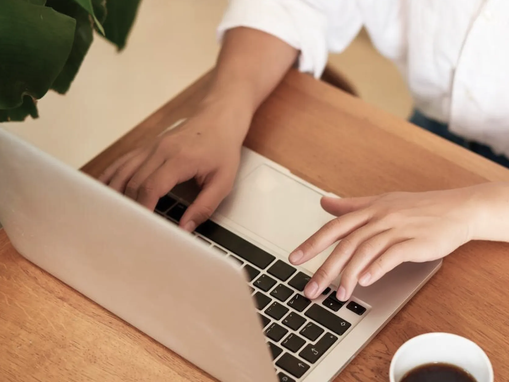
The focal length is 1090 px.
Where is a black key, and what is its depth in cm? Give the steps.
Pixel: (234, 244)
Endpoints: (172, 209), (272, 261)
Size in the image = √((272 - 172)² + (261 - 209)²) = 113 px
Real size ≈ 10.1 cm
Distance from the camera = focal length × real size / size in the image = 1090 × 10.1 / 113 = 97.4 cm
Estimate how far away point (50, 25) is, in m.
0.899
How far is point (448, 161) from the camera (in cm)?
105.2
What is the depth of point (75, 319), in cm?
91.8
